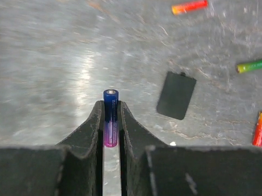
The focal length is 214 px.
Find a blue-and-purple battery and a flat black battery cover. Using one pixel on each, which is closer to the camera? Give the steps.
Blue-and-purple battery: at (110, 118), depth ~ 14.9 cm
Flat black battery cover: at (176, 95), depth ~ 27.6 cm
Comparison: 14.9 < 27.6
Answer: blue-and-purple battery
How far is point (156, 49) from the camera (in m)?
0.282
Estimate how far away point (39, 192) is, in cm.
3.0
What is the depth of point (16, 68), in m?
0.313
